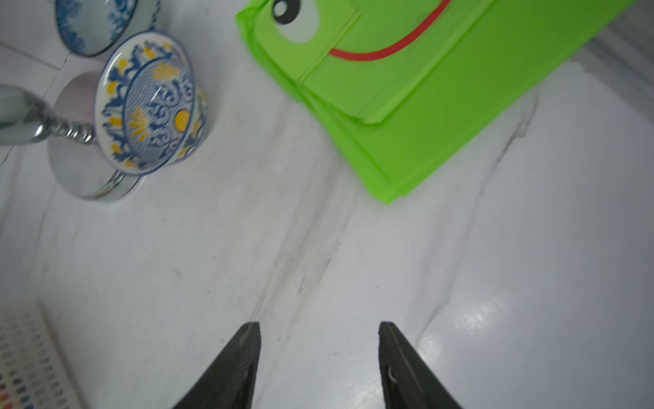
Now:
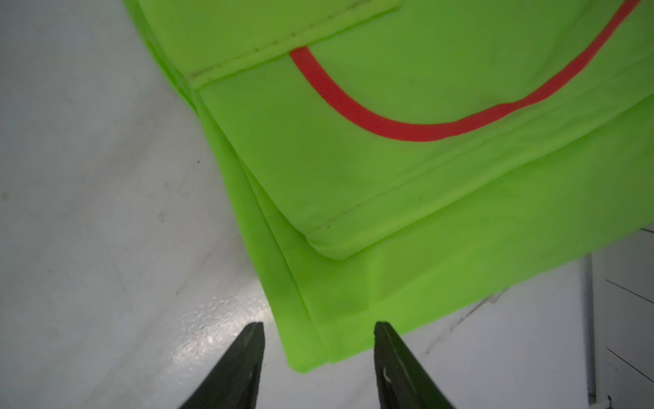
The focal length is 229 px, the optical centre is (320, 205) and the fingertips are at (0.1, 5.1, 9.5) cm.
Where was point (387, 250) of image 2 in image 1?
[406, 110]
